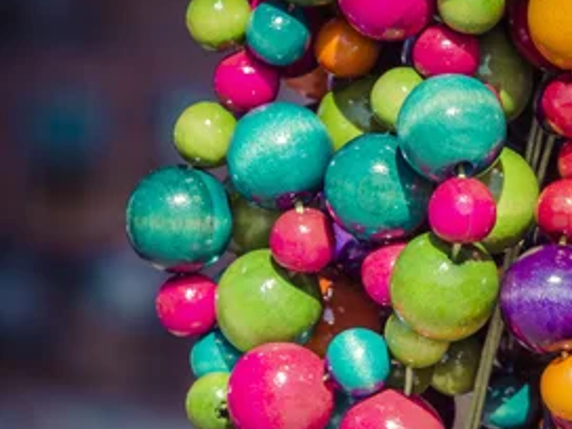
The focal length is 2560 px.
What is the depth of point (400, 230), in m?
0.486
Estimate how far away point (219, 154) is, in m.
0.504
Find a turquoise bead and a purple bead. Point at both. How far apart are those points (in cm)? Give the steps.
Turquoise bead: pixel (451, 127), depth ≈ 46.5 cm
Purple bead: pixel (554, 299), depth ≈ 46.8 cm
Offset across the image ≈ 3.6 cm
Depth offset = 46.8 − 46.5 = 0.3 cm
Total distance = √(offset across the image² + depth offset²) = √(3.6² + 0.3²) = 3.6 cm
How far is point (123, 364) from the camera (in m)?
0.673
